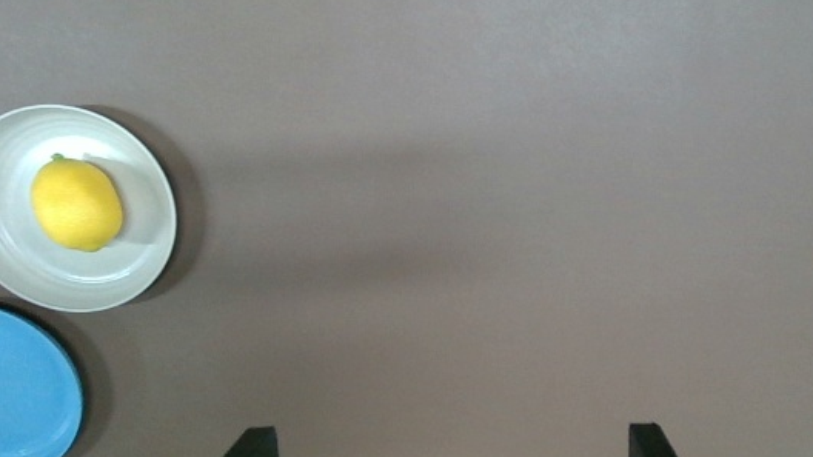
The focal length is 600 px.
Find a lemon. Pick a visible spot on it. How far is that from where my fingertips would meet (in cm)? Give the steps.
Where the fingertips would meet: at (455, 433), depth ~ 16.4 cm
Lemon: at (76, 206), depth ~ 51.6 cm
Forward = object depth - fingertip depth = 51.6 - 16.4 = 35.2 cm
Right of the fingertips ~ -35.5 cm
Down from the fingertips ~ -6.8 cm
Total distance = sqrt(forward**2 + right**2 + down**2) = sqrt(35.2**2 + (-35.5)**2 + (-6.8)**2) = 50.5 cm
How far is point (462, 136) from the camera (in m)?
0.57
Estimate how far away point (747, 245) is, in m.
0.61
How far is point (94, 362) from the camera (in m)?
0.62
